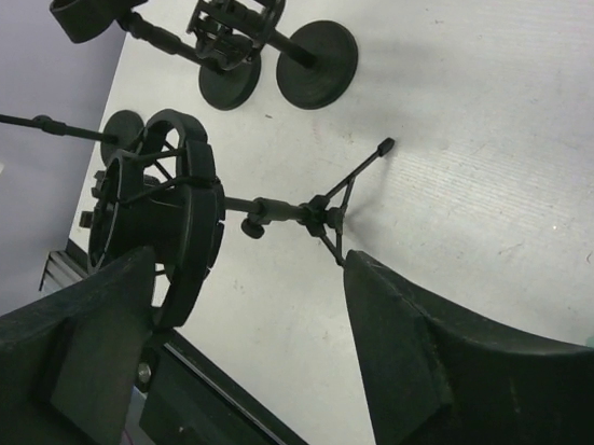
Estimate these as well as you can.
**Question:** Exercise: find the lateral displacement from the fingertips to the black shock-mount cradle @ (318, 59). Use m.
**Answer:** 0.077 meters to the right

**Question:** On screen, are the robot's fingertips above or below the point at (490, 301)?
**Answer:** above

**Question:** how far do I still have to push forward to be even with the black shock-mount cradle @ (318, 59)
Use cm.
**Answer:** about 38.3 centimeters

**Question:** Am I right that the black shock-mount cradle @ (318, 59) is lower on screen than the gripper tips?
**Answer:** no

